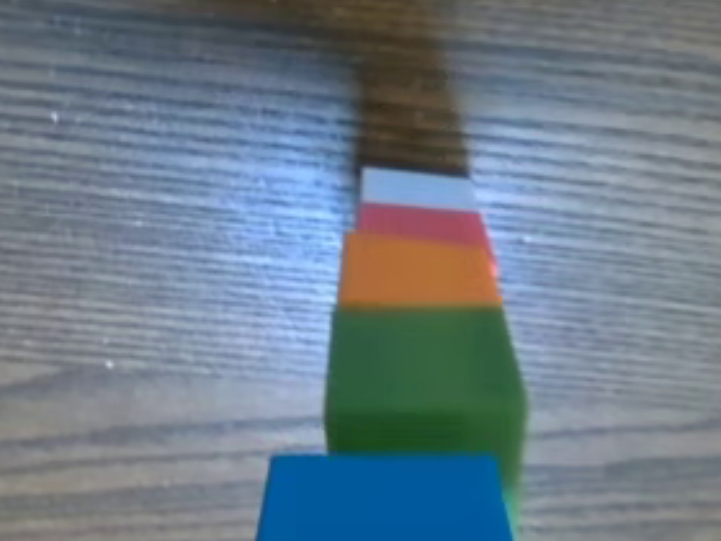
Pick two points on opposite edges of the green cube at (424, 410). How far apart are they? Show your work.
True size ≈ 2.6 cm
Edge pixels: (325, 402), (522, 418)
Apparent size = √((522 − 325)² + (418 − 402)²) = 198 px
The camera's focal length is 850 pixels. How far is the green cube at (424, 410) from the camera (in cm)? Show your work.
Depth = focal length × true size ÷ apparent size = 850 × 2.6 ÷ 198 = 11.2 cm
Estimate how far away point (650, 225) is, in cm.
20.3
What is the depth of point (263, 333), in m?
0.216
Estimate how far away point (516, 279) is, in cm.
21.0
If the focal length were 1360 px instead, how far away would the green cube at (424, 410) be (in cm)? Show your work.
Depth = focal length × true size ÷ apparent size = 1360 × 2.6 ÷ 198 = 17.9 cm
